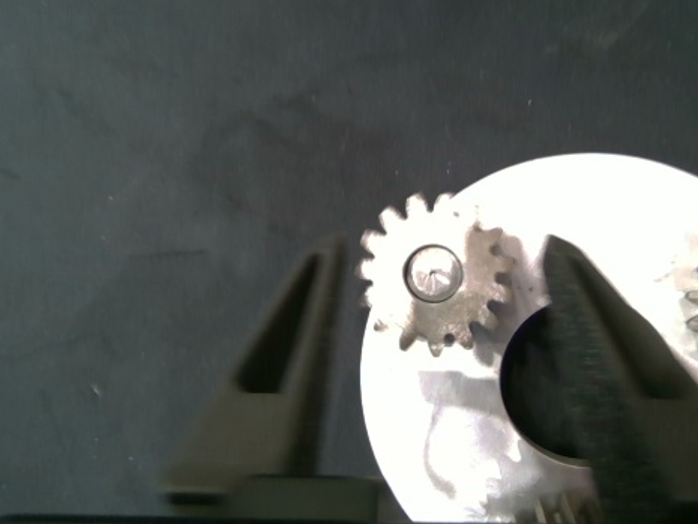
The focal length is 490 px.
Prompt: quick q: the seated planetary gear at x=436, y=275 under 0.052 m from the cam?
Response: no

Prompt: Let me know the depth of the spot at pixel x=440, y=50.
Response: I'd say 15.7 cm.

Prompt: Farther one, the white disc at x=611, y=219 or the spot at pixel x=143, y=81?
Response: The farther one is the spot at pixel x=143, y=81.

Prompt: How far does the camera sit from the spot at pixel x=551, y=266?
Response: Depth: 10.9 cm.

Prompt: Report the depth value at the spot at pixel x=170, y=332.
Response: Roughly 17.5 cm from the viewpoint.

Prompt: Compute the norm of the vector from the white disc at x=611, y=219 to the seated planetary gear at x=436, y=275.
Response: approx 6.1 cm

